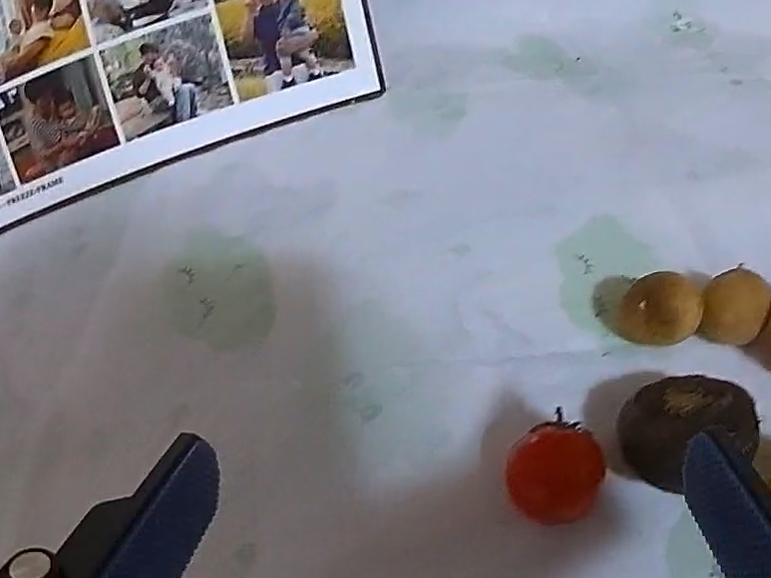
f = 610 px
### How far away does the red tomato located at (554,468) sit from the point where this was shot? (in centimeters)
It's roughly 15.0 cm from the lens.

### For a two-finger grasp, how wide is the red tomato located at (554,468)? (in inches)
I'd put it at 1.1 in.

